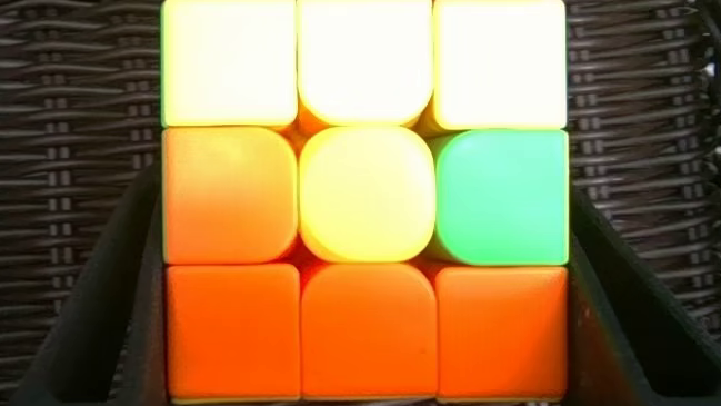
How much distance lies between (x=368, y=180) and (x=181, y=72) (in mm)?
32

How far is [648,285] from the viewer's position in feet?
0.343

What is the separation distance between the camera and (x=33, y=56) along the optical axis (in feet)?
0.559

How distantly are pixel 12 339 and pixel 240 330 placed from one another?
90mm

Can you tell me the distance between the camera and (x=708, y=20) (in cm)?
19.4

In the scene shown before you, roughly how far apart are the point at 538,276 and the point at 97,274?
0.212 feet

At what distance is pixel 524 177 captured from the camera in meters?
0.110

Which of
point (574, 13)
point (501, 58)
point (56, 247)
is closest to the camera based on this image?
point (501, 58)

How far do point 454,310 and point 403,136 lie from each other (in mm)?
27

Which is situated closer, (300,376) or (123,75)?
(300,376)

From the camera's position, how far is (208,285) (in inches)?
4.11

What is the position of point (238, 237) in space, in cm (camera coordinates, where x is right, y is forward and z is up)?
(-1.8, 10.5, -0.5)

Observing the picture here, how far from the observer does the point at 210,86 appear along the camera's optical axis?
10.6 centimetres

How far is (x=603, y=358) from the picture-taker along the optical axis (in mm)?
95

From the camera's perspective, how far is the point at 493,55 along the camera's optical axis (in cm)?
11.0

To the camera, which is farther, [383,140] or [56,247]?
[56,247]

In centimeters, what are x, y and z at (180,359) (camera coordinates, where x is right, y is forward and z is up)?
(-2.7, 10.4, -2.3)

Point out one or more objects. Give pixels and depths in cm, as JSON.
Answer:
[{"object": "puzzle cube", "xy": [367, 198], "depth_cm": 10.7}]
